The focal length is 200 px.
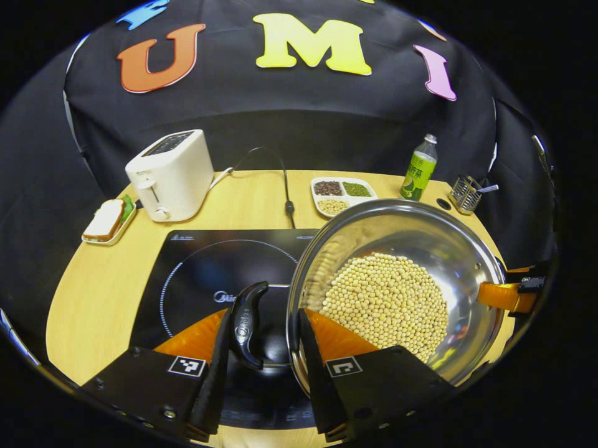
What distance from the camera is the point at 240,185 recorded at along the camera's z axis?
1.542 ft

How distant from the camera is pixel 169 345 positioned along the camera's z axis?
0.067m

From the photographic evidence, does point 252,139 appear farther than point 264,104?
Yes

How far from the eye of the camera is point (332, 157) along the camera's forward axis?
0.589 meters

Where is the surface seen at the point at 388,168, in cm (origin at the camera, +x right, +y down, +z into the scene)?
(32.3, -22.0, 63.5)

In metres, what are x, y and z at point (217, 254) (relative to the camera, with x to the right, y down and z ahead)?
(-0.114, 0.050, 0.261)

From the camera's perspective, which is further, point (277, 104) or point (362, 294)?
point (277, 104)

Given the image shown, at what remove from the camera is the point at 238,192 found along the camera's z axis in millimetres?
449

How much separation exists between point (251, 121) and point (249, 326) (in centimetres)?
55.4

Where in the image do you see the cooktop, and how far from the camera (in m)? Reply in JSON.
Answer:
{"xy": [199, 274], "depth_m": 0.234}

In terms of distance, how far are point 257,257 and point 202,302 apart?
0.102 m

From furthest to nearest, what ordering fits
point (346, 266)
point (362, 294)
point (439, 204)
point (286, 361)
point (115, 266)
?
point (439, 204)
point (115, 266)
point (346, 266)
point (362, 294)
point (286, 361)

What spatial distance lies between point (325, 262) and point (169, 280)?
0.687ft

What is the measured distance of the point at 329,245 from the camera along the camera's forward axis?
0.181 metres

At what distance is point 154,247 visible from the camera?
306 mm

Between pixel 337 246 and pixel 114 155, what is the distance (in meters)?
0.780

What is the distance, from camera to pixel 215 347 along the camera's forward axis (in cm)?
7.6

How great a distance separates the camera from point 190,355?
0.211ft

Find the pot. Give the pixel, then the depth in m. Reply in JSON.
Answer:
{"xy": [394, 293], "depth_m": 0.193}
